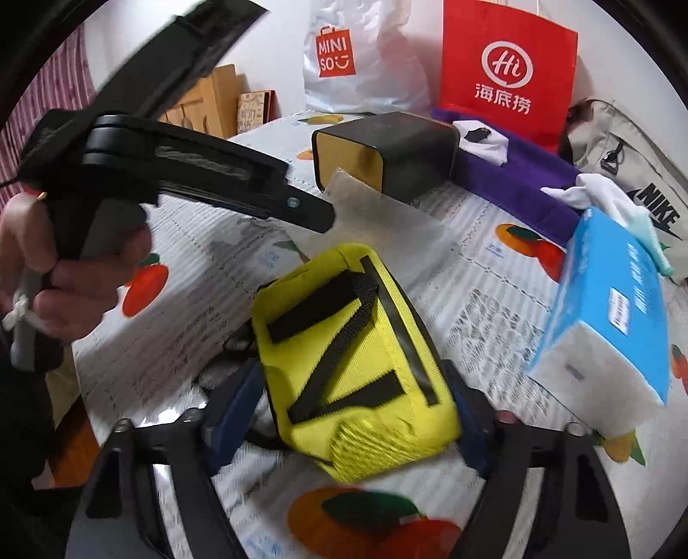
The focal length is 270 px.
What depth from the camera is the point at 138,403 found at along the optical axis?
10.9 centimetres

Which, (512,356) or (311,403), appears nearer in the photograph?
(311,403)

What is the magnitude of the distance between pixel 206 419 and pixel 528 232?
0.270 meters

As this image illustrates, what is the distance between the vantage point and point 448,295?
159mm

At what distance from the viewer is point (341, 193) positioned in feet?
0.639

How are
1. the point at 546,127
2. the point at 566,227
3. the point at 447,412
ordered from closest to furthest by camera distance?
the point at 447,412 → the point at 566,227 → the point at 546,127

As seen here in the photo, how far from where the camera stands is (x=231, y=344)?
0.441 ft

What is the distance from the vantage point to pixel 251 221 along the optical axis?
0.671 feet

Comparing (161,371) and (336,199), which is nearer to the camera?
(161,371)

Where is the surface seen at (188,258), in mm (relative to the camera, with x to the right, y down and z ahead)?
(-128, -27, 180)

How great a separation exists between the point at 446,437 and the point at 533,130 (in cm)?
46.5

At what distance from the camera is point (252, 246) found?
0.610 feet

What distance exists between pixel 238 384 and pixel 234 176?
0.242 ft

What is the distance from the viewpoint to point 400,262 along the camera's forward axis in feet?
0.564

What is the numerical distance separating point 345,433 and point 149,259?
215mm

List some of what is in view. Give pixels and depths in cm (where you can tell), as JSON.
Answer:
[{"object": "tin", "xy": [386, 155], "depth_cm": 16.2}, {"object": "mesh pouch", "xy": [377, 216]}]

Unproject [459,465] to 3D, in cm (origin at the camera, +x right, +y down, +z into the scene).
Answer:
(5.1, 8.0, 9.5)

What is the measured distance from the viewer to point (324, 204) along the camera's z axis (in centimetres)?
14.4
